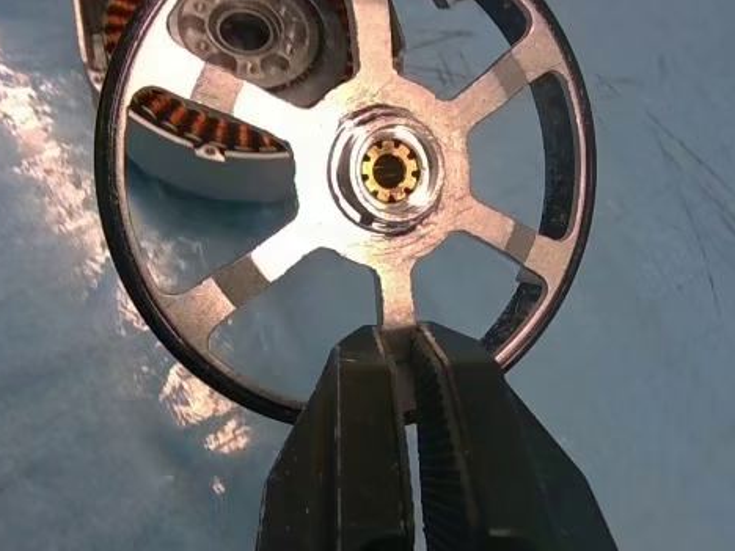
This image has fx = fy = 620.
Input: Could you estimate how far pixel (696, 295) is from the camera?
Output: 0.236 metres.
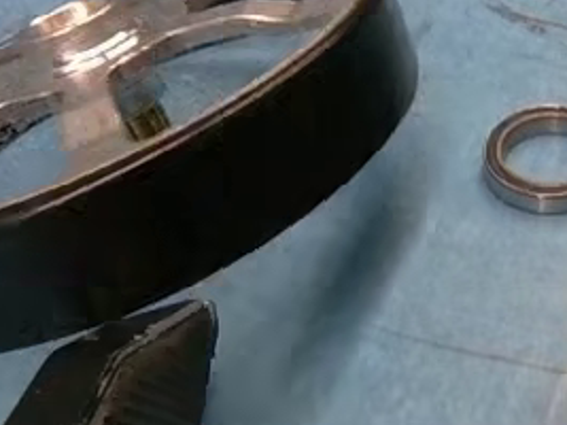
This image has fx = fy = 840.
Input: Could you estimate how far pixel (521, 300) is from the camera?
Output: 0.109 metres.
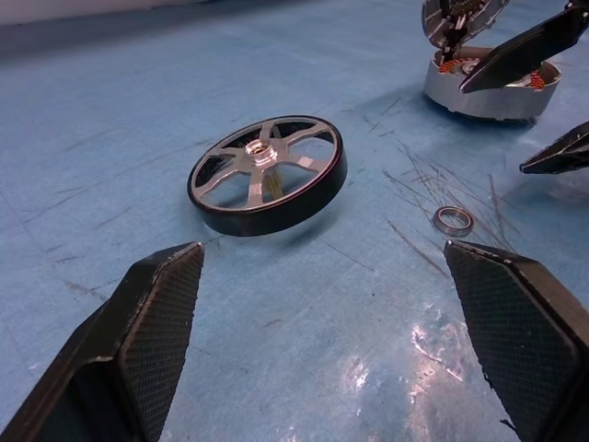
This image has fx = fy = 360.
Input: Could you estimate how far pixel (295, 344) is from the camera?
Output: 0.139 metres.
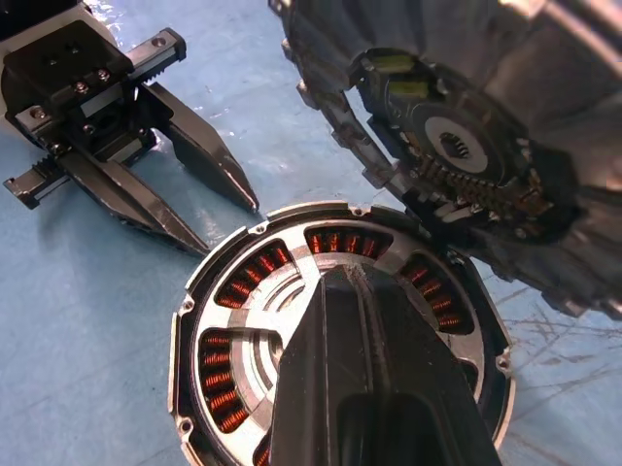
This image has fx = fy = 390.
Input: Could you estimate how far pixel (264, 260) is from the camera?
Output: 0.123 metres.
